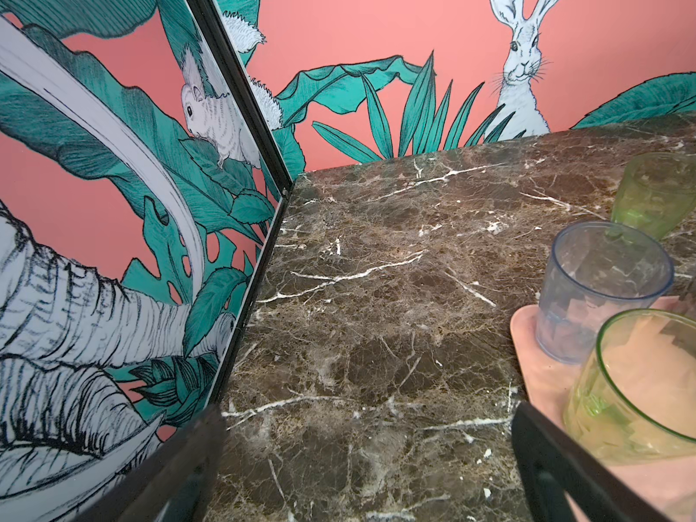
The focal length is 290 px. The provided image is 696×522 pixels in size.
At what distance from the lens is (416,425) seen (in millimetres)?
327

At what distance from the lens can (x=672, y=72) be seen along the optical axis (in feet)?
1.636

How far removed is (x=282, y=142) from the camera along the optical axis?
68.0cm

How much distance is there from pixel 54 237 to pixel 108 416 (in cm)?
17.9

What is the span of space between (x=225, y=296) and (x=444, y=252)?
377 millimetres

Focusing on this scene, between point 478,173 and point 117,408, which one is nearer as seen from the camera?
point 117,408

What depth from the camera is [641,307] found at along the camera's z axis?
0.698ft

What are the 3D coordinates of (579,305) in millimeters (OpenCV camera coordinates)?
(199, 35, 242)

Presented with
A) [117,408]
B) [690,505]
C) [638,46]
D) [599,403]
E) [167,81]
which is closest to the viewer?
[599,403]

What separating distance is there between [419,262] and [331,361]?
0.194 meters

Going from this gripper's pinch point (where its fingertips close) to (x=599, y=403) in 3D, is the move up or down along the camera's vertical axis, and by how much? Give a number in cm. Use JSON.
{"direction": "down", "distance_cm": 4.7}

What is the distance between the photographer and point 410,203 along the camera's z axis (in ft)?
1.823

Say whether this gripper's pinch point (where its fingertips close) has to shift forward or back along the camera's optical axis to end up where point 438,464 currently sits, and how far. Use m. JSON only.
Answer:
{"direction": "forward", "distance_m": 0.205}

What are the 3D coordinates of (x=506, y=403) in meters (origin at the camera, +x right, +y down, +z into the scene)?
(0.174, 0.145, 0.315)

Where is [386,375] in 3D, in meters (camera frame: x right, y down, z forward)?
(0.048, 0.133, 0.369)

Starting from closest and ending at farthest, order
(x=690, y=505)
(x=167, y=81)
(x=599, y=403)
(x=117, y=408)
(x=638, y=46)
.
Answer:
(x=599, y=403), (x=690, y=505), (x=117, y=408), (x=167, y=81), (x=638, y=46)

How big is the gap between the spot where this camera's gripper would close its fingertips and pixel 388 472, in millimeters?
267

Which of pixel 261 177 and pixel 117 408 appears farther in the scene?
pixel 261 177

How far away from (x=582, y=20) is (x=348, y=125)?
446mm

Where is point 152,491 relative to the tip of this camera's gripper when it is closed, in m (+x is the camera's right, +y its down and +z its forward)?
(-0.048, 0.000, -0.026)

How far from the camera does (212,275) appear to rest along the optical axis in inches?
19.51

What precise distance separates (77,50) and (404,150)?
536 millimetres

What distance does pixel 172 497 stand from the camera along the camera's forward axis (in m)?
0.077

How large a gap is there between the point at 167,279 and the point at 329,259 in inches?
9.28

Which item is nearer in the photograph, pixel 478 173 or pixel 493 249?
pixel 493 249

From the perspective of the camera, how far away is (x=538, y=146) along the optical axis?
563 millimetres

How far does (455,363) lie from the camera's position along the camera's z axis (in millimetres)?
355
